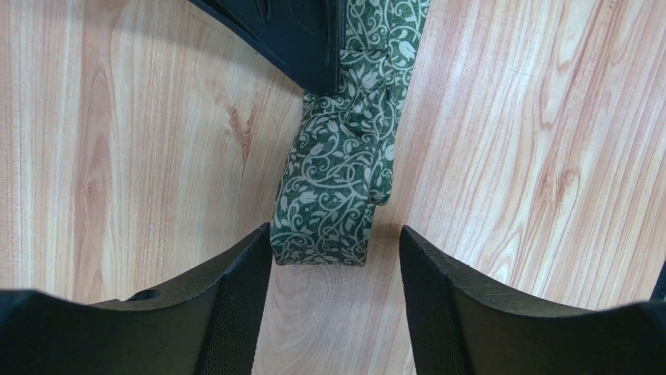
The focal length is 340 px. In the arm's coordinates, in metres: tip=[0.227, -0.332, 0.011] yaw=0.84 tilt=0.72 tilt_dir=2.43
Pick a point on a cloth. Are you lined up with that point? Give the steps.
Cloth: pixel (336, 180)
Spot straight below the gripper: (336, 233)
Offset right in the picture ≈ 0.000 m
Offset up in the picture ≈ 0.027 m
Picture right, in the arm's axes = (cos(yaw), sin(yaw)) = (cos(0.84), sin(0.84)) = (0.667, 0.745)
Picture up, in the arm's axes = (-sin(yaw), cos(yaw)) = (-0.745, 0.667)
Move = offset right * picture right + offset up * picture up = 0.000 * (0.667, 0.745) + 0.027 * (-0.745, 0.667) = (-0.020, 0.018) m
Target = tip + move = (0.227, -0.332) + (-0.020, 0.018) = (0.207, -0.314) m
Length of the move = sqrt((-0.020)^2 + 0.018^2) = 0.027 m
Lined up (within 0.02 m)? 0.027 >= 0.02, so no
